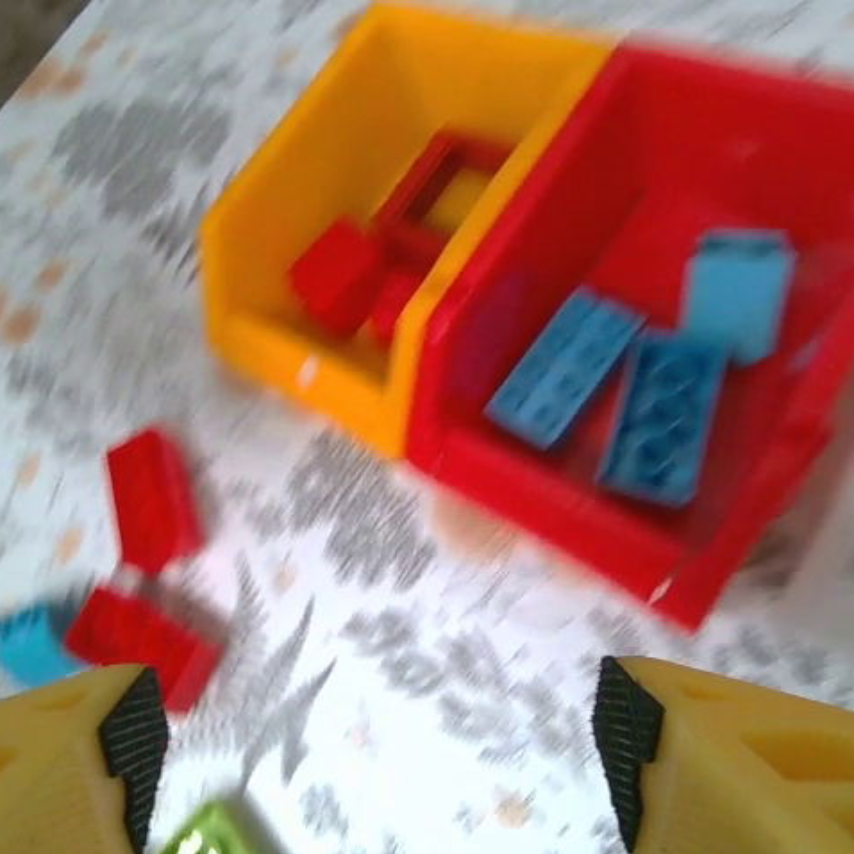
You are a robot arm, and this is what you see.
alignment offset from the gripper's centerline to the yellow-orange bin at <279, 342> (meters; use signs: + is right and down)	[-0.039, 0.023]
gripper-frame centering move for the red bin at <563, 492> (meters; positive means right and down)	[0.065, 0.048]
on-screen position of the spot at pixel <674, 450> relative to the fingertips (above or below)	above
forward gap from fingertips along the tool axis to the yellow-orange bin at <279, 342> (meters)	0.222
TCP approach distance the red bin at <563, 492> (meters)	0.135
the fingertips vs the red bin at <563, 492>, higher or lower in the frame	lower
